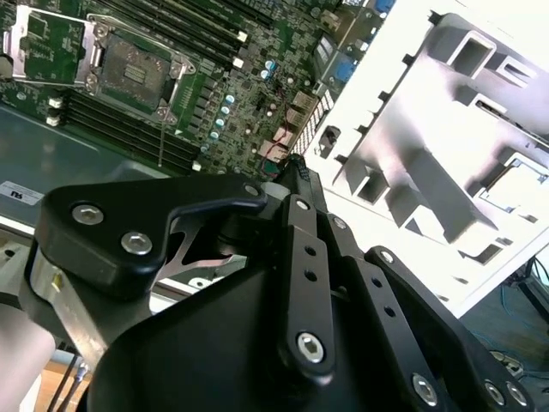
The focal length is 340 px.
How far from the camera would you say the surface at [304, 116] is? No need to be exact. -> 32 cm.
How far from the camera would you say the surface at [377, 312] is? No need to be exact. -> 8 cm.
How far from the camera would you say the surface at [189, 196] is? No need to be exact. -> 10 cm.
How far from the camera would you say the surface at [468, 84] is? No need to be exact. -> 33 cm.
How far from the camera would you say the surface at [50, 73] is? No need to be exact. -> 33 cm.
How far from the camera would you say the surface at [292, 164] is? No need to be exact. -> 16 cm.
